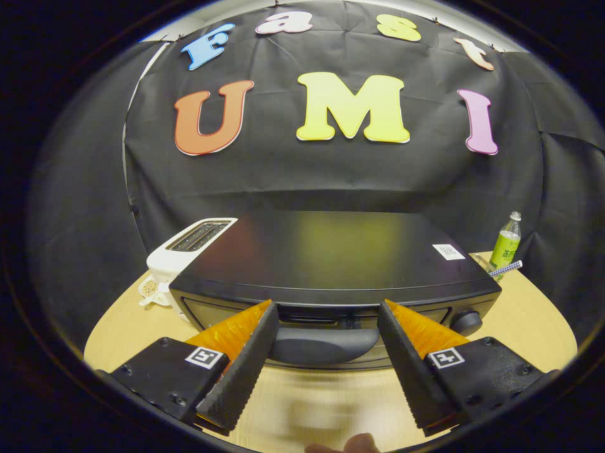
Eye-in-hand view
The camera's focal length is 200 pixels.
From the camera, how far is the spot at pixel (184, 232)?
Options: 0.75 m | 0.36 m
0.36 m
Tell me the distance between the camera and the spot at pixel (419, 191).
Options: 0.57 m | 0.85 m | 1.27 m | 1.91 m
0.57 m
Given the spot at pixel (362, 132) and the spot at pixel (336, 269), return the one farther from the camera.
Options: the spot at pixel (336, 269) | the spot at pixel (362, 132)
the spot at pixel (362, 132)
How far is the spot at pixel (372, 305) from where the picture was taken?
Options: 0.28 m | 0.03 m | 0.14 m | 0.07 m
0.14 m
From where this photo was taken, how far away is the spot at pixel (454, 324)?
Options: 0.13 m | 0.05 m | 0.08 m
0.13 m
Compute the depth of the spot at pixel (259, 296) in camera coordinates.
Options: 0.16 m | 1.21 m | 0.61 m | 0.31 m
0.16 m
